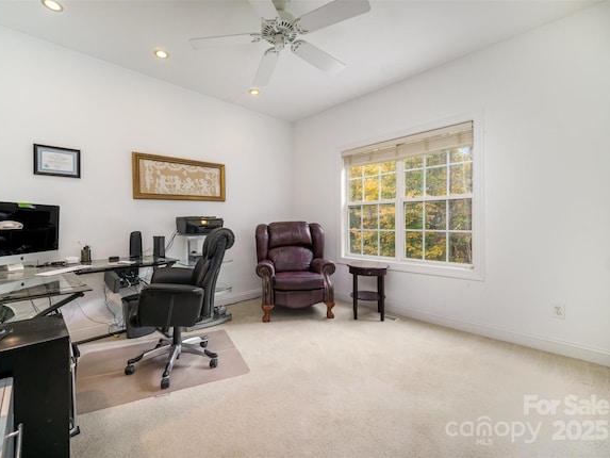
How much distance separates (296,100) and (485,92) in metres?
2.16

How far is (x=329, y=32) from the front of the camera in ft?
7.92

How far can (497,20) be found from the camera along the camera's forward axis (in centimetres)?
237

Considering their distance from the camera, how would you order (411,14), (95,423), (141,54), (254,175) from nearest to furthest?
1. (95,423)
2. (411,14)
3. (141,54)
4. (254,175)

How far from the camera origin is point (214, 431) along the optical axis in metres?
1.51

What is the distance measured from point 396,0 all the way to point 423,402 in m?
2.79

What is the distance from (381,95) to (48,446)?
4.05m

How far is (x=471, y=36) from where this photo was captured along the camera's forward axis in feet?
8.43

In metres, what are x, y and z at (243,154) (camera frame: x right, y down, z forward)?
(-0.90, -1.07, 3.99)

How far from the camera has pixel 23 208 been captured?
2.07m

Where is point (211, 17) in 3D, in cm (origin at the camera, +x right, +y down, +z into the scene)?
(-76, -169, 220)

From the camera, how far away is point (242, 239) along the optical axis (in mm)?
4008

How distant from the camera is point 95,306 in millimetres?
2698

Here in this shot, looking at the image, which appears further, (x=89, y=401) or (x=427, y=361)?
(x=427, y=361)

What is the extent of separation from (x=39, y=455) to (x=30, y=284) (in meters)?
1.00

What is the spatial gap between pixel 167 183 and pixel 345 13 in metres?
2.51

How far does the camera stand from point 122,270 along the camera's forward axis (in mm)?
2525

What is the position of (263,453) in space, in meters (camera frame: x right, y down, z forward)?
(-0.21, 1.11, 1.38)

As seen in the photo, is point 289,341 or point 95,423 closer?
point 95,423

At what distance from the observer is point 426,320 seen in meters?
3.20

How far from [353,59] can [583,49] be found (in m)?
1.81

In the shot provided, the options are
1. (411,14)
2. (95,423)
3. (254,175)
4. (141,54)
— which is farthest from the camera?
(254,175)

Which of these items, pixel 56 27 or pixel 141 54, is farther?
pixel 141 54
